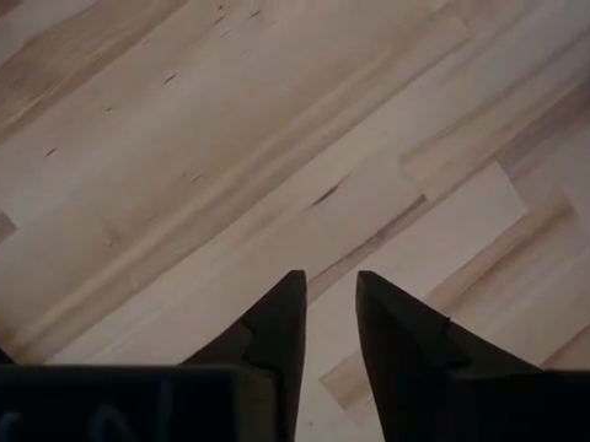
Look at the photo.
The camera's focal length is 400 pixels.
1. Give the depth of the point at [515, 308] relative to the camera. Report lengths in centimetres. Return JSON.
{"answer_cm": 26.5}
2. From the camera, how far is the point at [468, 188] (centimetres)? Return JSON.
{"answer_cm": 25.3}
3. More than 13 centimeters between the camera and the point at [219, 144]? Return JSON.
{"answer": true}
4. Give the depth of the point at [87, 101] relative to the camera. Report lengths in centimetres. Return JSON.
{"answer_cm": 22.6}
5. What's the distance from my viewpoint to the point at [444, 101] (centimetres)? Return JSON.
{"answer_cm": 24.6}
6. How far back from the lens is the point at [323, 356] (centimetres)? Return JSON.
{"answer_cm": 25.4}
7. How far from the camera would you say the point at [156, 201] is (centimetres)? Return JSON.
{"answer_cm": 23.5}
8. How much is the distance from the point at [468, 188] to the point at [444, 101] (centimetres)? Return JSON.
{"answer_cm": 5.7}
